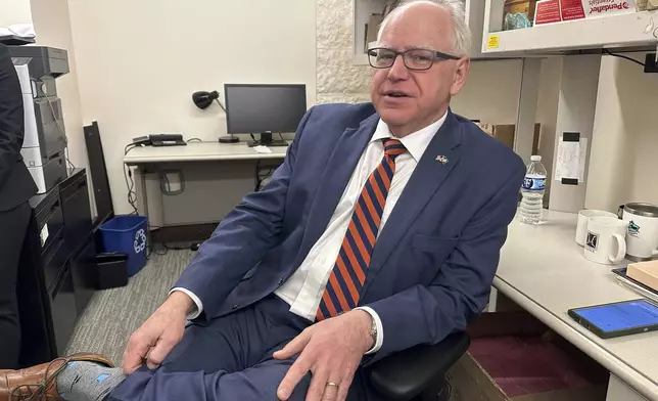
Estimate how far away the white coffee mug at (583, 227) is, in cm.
144.2
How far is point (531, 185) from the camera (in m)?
1.656
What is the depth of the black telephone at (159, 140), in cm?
353.1
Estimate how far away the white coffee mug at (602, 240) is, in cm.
130.0
